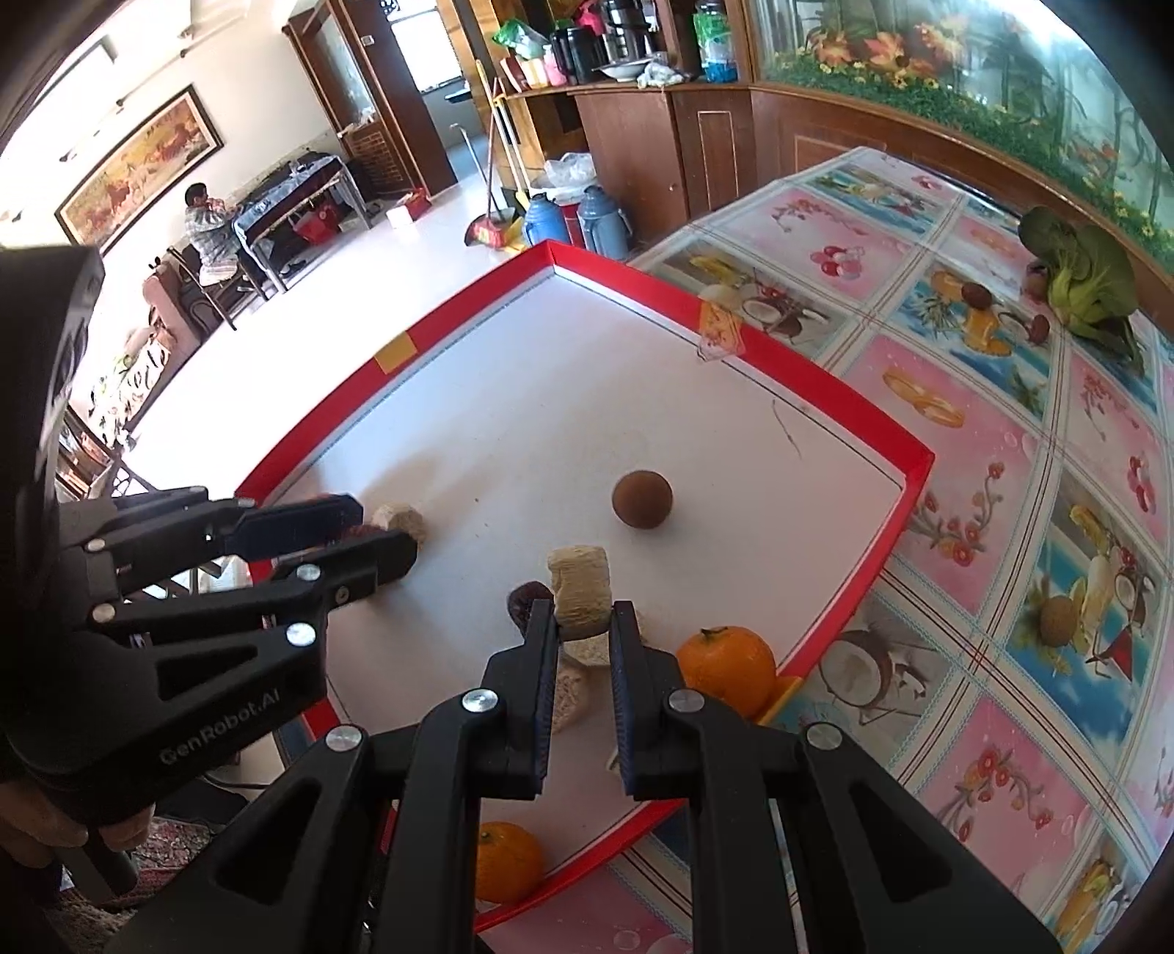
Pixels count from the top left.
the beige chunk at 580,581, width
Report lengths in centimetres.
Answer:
1.4 centimetres
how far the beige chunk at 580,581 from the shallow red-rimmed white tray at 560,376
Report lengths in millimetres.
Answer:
145 millimetres
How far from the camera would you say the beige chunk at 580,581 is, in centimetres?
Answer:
11.4 centimetres
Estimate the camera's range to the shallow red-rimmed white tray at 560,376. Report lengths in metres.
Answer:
0.232 metres
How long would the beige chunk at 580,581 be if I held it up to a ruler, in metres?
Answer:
0.024 metres
